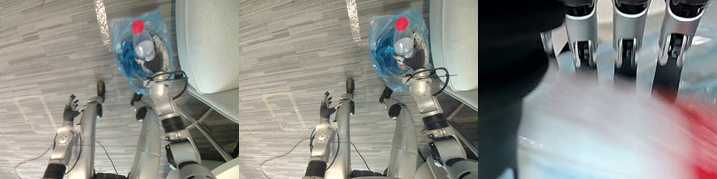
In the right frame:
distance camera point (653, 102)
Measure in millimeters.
168 millimeters
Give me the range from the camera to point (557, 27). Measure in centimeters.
6.6 centimeters
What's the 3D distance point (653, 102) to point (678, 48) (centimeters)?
3.8 centimeters
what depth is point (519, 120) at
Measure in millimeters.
90 millimeters
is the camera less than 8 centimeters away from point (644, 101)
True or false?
false
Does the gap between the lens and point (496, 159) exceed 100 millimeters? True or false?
false
